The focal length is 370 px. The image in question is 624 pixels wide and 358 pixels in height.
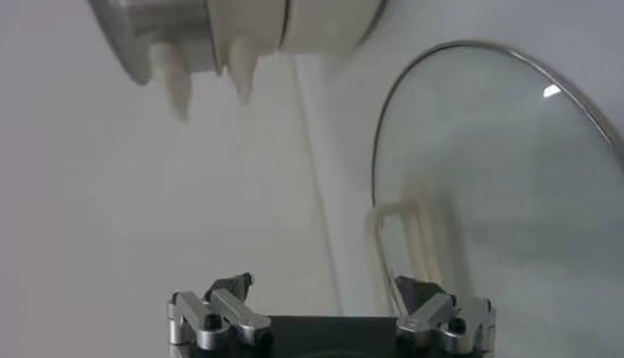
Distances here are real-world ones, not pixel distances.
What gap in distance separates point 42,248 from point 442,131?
2.021 feet

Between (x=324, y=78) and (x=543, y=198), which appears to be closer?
(x=543, y=198)

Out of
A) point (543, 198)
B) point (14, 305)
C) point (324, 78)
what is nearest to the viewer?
point (543, 198)

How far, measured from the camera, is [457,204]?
0.946 ft

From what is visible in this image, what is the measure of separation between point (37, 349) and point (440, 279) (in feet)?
2.025

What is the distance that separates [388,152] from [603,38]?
224 millimetres

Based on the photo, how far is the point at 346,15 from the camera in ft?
0.982

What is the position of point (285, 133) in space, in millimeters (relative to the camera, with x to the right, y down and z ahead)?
(-47, -80, 661)

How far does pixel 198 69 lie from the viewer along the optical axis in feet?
0.995

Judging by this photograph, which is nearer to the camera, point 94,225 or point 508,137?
point 508,137

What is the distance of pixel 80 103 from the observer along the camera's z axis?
59.7cm

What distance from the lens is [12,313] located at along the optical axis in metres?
0.560

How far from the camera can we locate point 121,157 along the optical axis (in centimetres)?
60.4

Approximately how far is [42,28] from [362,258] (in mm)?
614

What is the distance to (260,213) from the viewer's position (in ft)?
2.112

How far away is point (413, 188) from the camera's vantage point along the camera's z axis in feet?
1.141

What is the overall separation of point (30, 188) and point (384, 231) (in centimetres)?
54.9

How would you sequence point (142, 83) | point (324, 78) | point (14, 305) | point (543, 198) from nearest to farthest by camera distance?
point (543, 198)
point (142, 83)
point (324, 78)
point (14, 305)

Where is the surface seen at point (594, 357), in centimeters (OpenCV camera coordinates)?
(15.5, 9.8, 19.9)

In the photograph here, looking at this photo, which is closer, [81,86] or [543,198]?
[543,198]

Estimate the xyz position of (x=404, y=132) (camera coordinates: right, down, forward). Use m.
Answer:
(0.086, -0.043, 0.344)

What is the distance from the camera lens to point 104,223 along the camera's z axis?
593mm

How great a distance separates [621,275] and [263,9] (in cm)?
27.0
